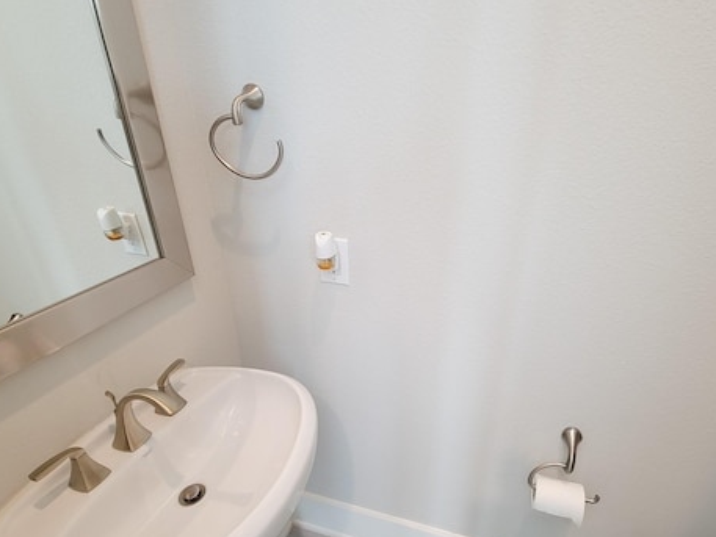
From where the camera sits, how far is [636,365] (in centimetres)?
68

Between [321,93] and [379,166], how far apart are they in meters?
0.18

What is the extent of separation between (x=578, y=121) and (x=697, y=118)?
17 cm

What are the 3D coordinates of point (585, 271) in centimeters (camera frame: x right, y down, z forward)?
(45, 1, 67)

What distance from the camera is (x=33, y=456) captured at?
67 centimetres

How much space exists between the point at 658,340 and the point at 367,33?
0.81 m

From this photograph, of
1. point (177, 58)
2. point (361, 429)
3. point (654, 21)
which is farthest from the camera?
point (361, 429)

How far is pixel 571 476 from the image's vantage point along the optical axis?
2.72ft

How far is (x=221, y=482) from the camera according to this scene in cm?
77

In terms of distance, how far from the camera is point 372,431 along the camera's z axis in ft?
3.43

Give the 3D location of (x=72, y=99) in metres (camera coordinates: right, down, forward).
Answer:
(-0.49, -0.29, 0.75)

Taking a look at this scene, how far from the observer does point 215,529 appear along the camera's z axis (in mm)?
662

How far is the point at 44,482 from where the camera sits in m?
0.65

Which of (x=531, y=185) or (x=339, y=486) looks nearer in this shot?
(x=531, y=185)

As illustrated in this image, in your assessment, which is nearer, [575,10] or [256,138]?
[575,10]

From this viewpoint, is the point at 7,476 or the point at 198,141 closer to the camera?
the point at 7,476

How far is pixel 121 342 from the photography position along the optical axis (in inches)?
31.4

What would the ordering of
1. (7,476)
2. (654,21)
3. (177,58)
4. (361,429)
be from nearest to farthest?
(654,21), (7,476), (177,58), (361,429)

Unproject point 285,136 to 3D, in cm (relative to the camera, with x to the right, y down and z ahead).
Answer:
(-14, -27, 83)

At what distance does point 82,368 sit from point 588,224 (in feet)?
3.17

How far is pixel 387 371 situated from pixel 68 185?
0.76 m

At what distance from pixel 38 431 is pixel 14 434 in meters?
0.03

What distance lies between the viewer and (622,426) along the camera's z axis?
2.41ft
